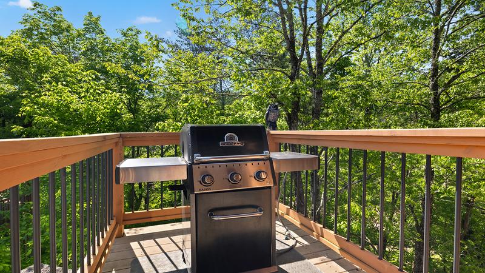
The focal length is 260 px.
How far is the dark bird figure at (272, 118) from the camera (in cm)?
277.0
